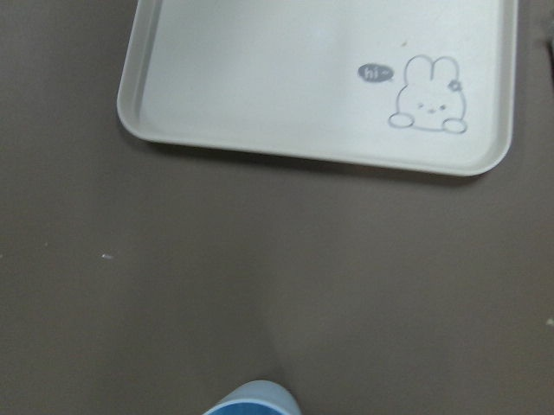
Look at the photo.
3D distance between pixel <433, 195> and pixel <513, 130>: 83 millimetres.
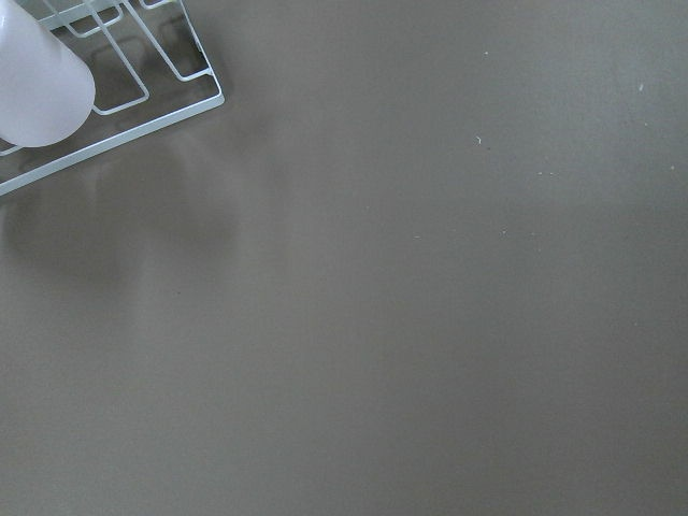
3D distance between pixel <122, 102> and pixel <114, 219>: 105 millimetres.
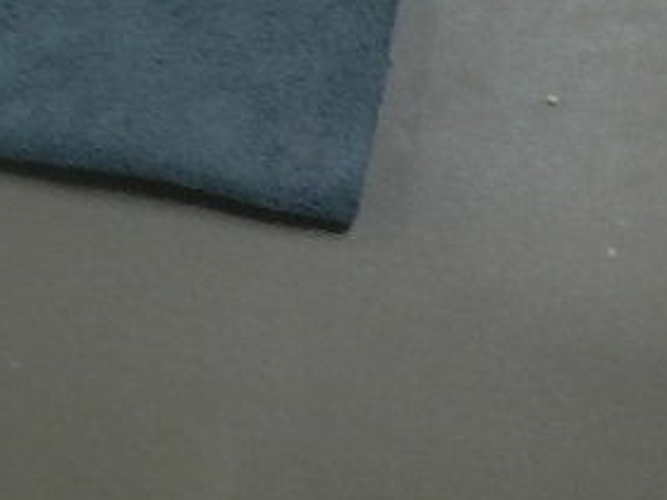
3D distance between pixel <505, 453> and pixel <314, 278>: 77 millimetres.
